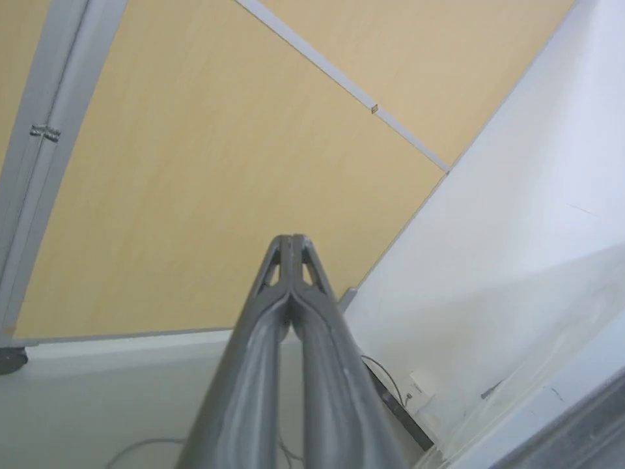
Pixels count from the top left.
distance from camera to point (317,127)? (in metres) Answer: around 0.675 metres
How far does point (104,418) lie from the point of view of this shot? (in metres) Answer: around 0.631 metres
Estimate, in the real 3D scene, the distance from point (452,312) to point (317,127). (in metres) Answer: around 0.787 metres
What's the straight distance from point (577,265) over to point (104,418)? (in metres) Answer: around 1.233 metres
What's the distance to point (452,312) from the camera position? (in metres) Answer: around 1.088 metres
distance from camera to point (69,215)? (in metres) Answer: around 0.478 metres
